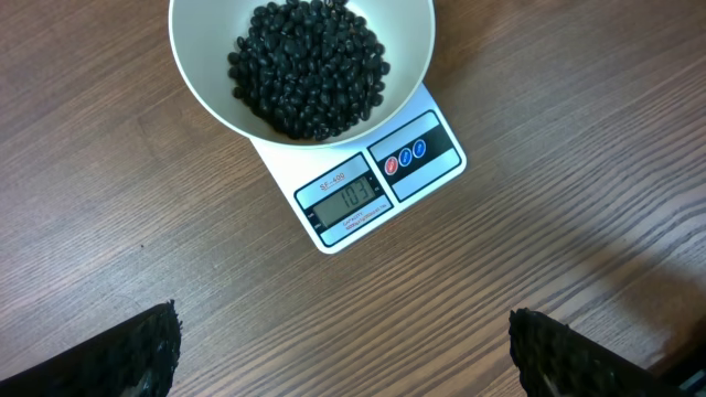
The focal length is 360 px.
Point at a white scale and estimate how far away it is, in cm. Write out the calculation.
Position in the image: (351, 183)
Edges: (289, 200), (438, 109)
Apparent size = √((438 - 289)² + (200 - 109)²) = 175 px
Real size ≈ 15.1 cm
Depth = focal length × real size / apparent size = 360 × 15.1 / 175 = 31.1 cm
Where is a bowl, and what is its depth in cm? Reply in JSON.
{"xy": [210, 22], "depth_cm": 25.4}
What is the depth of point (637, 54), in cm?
35.4
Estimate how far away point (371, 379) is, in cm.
31.5
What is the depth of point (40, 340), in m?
0.30
